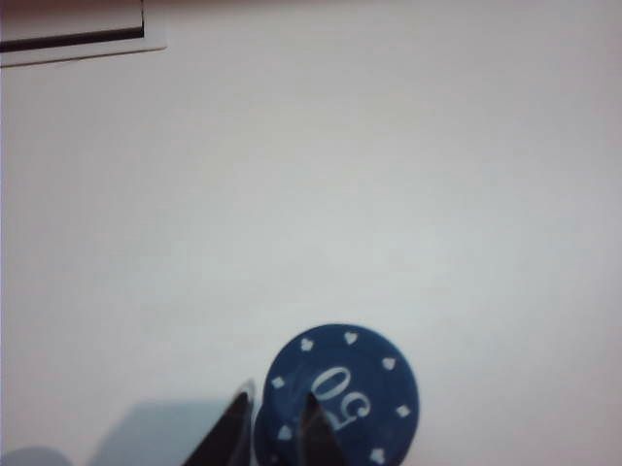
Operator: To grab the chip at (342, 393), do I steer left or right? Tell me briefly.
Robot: Right.
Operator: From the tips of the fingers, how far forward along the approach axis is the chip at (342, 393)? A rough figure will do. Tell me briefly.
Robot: About 15 millimeters along the axis.
